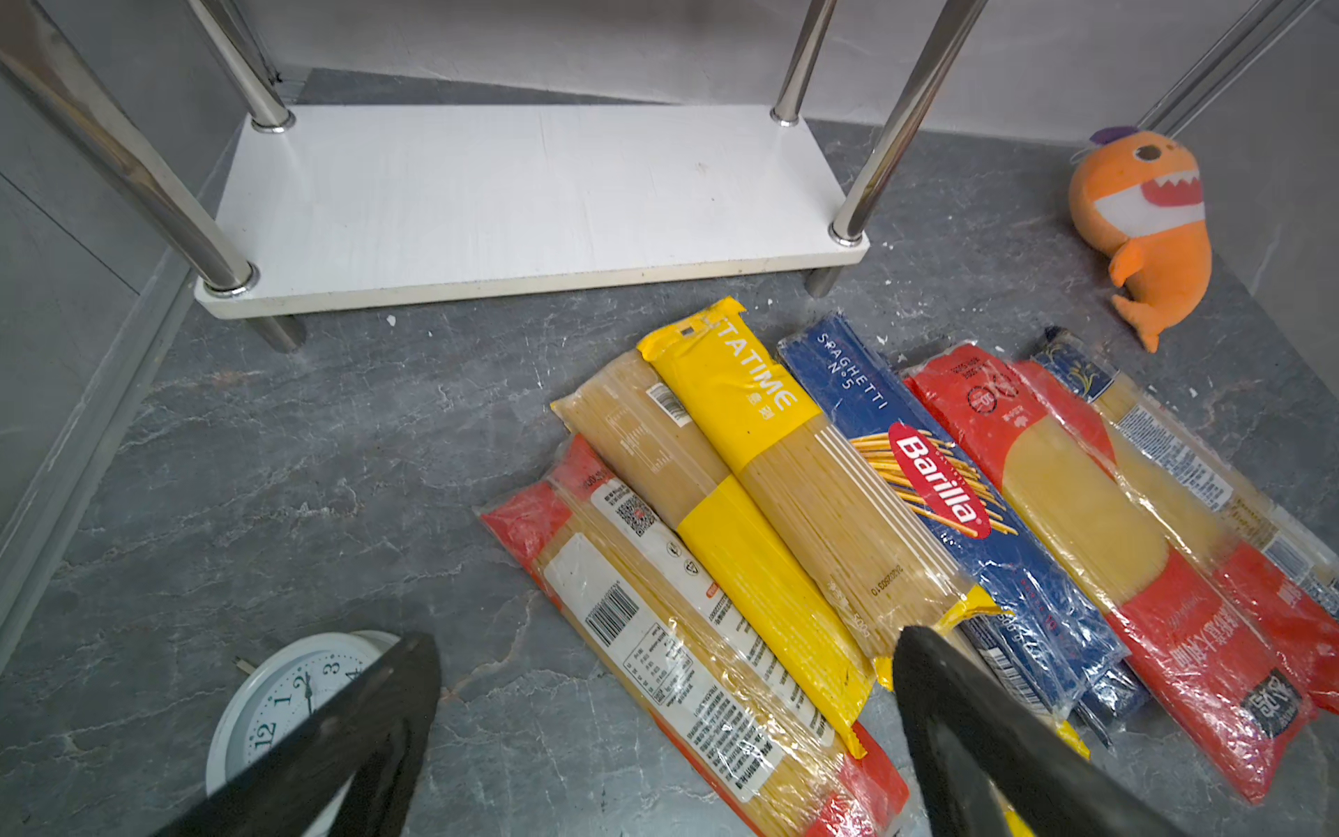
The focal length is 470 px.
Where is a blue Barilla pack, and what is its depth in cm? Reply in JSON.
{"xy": [1048, 646], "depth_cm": 27.3}
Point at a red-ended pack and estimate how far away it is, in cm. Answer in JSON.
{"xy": [657, 620], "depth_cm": 27.6}
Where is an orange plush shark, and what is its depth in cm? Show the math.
Pixel: (1137, 196)
Endpoints: (1125, 128), (1157, 346)
Size in pixels = √((1157 − 1125)² + (346 − 128)²) = 220 px
True size ≈ 22.9 cm
Distance from the camera = focal length × true size ÷ size in pixels = 470 × 22.9 ÷ 220 = 48.9 cm
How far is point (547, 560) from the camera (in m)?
0.29
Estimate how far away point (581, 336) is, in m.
0.40
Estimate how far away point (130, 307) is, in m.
0.40
